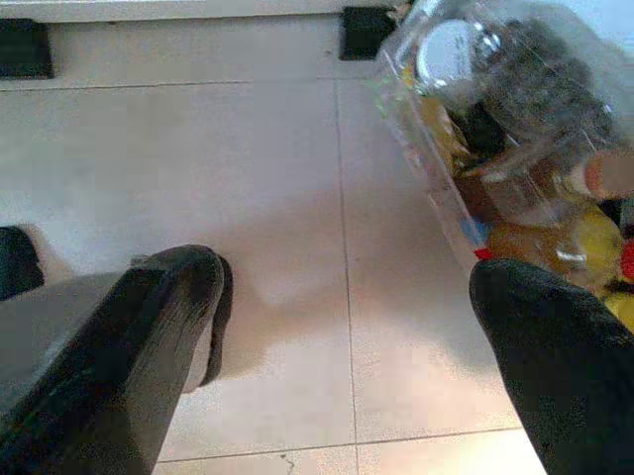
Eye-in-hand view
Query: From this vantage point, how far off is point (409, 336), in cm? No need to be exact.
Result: The depth is 64 cm.
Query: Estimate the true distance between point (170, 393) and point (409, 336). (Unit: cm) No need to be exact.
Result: About 60 cm, straight-line.
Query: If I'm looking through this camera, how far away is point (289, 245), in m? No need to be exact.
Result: Point (289, 245) sits about 0.62 m away.
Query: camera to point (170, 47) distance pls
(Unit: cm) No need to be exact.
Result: Roughly 59 cm.
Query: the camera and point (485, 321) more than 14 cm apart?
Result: no
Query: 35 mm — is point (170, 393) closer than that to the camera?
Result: no
